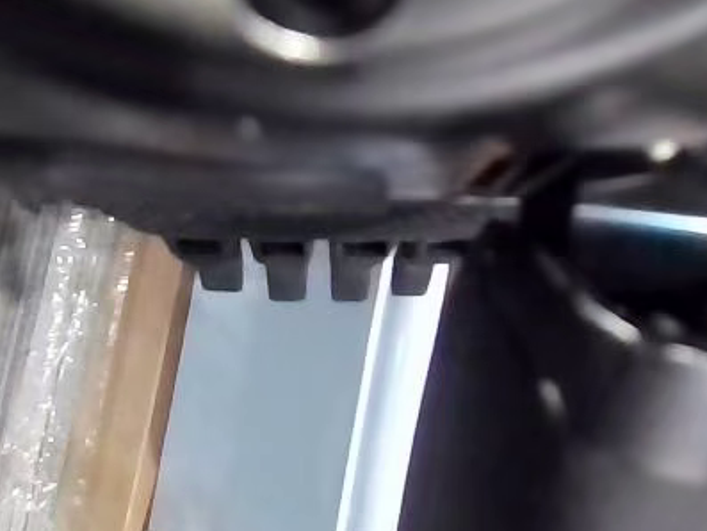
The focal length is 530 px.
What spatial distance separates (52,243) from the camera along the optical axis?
0.620m

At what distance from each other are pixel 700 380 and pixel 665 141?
2.3cm

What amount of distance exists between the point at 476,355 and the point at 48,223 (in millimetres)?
674

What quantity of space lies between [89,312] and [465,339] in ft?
2.268

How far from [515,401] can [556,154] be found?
0.025 meters

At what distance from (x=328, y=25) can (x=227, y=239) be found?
0.188 ft

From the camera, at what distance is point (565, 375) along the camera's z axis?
0.050 metres

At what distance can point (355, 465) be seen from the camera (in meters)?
0.273

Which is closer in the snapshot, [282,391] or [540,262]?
[540,262]

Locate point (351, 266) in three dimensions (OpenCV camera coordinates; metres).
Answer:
(-0.001, 0.001, 0.127)

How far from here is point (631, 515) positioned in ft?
0.149

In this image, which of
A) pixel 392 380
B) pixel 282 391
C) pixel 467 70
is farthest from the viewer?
pixel 282 391

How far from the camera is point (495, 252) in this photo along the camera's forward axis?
6.0cm

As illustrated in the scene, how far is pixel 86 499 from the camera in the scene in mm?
615

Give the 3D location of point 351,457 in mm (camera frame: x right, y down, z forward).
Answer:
(-1, 103, 274)

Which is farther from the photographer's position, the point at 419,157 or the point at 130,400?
the point at 130,400

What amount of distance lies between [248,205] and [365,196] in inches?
0.56

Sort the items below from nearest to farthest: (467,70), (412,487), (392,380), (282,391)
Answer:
(467,70) < (412,487) < (392,380) < (282,391)

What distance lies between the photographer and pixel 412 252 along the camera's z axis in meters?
0.113

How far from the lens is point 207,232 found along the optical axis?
87 millimetres

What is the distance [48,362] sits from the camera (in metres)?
0.629

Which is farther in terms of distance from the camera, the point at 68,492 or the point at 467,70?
the point at 68,492

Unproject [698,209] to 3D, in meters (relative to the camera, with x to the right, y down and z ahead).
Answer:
(0.035, -0.005, 0.057)
